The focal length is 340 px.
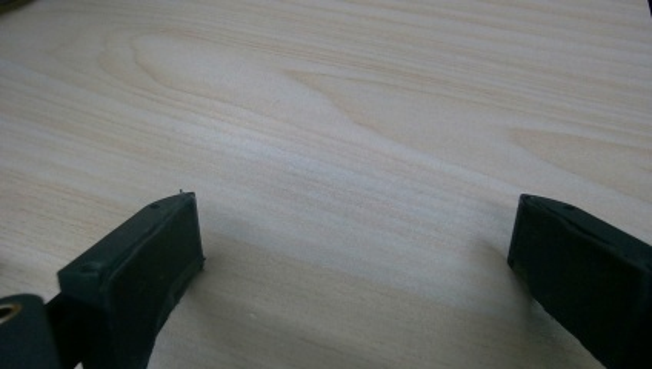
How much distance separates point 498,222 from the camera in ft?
0.34

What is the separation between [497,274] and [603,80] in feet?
0.32

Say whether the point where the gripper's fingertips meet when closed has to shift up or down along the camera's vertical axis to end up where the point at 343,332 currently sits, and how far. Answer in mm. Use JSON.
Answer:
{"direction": "down", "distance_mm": 33}

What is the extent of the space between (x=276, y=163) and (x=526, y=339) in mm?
89

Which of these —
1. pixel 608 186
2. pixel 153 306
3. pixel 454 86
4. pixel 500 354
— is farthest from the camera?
pixel 454 86

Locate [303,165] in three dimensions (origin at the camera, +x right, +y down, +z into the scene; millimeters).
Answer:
(-7, -6, 113)

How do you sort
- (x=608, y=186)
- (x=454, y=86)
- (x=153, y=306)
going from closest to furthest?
(x=153, y=306), (x=608, y=186), (x=454, y=86)

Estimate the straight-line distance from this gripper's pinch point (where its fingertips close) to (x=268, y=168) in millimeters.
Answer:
30

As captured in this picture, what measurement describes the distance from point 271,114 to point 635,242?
0.11 metres

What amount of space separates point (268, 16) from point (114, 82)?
0.231ft

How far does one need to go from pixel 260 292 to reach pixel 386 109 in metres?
0.08

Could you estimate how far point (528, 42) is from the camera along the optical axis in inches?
5.56

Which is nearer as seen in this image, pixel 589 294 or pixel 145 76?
pixel 589 294

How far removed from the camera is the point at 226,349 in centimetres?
8.7

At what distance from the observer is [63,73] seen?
13.5 cm

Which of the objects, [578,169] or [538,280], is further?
[578,169]

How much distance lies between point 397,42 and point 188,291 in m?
0.12

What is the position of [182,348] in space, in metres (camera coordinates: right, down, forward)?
(-0.038, 0.043, 0.087)

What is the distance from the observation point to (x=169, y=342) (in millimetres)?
88

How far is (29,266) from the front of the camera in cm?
9.8

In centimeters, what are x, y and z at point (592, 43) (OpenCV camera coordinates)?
(11.3, -5.9, 14.0)

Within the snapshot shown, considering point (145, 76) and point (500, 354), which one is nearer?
point (500, 354)

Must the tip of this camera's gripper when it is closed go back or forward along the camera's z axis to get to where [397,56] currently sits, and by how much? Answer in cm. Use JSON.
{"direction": "forward", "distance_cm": 2.5}

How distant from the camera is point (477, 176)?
111 millimetres

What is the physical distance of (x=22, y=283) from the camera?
0.10 meters

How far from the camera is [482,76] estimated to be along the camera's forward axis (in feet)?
0.43

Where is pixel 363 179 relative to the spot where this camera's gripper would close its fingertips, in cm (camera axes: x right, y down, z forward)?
(0.4, -0.8, -0.2)
